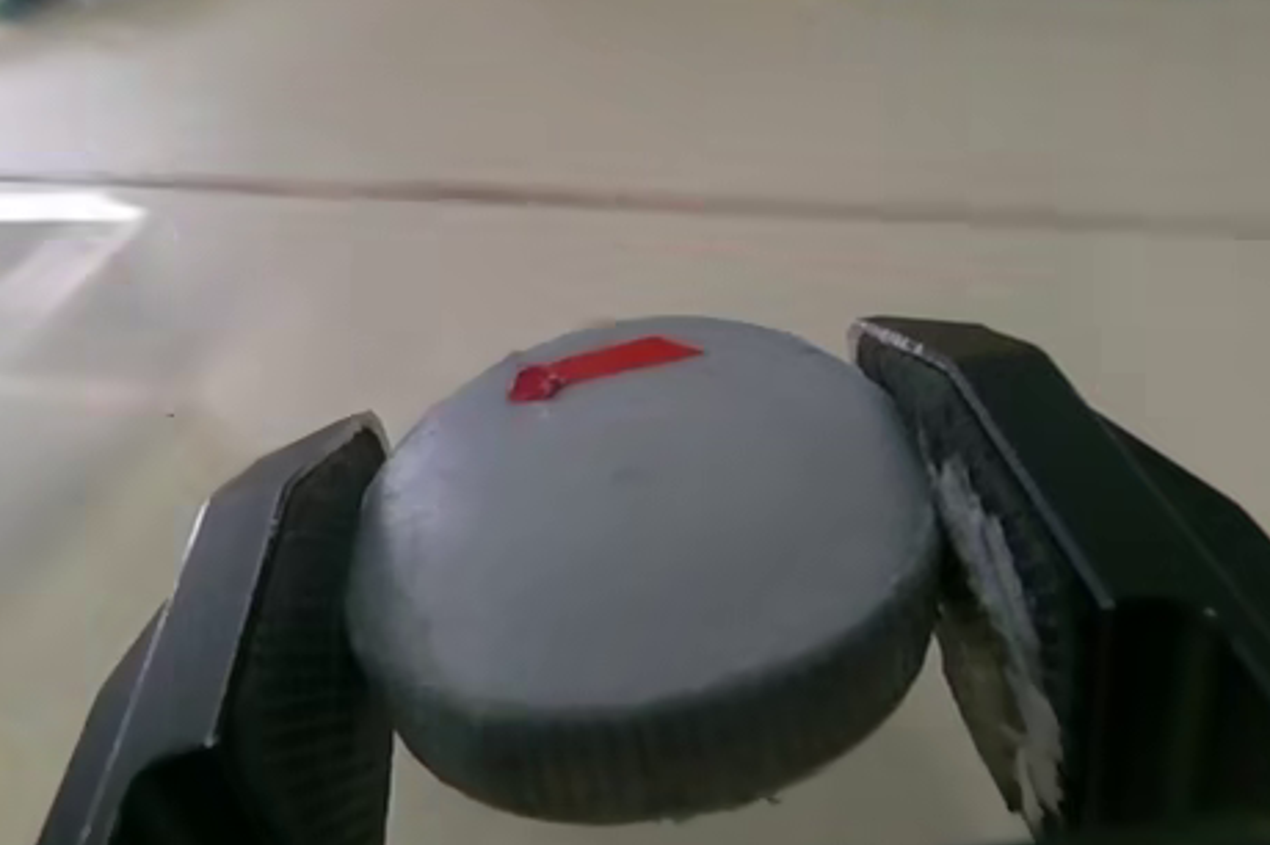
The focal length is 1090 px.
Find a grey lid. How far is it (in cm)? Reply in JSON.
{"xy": [641, 592], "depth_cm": 7.2}
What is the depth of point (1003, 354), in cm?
7.9
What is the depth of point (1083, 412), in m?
0.072
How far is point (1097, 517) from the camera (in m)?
0.063
